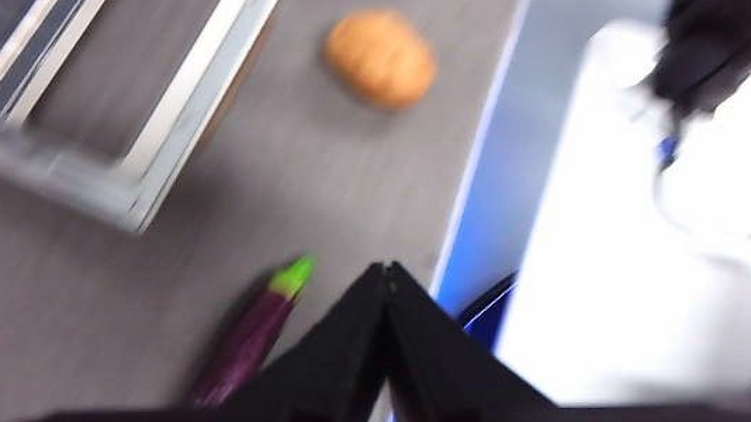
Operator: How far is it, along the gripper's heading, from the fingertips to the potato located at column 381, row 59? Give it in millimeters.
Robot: Roughly 375 millimetres.
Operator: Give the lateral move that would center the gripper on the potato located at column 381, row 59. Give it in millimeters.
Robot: Roughly 3 millimetres to the left for the potato located at column 381, row 59.
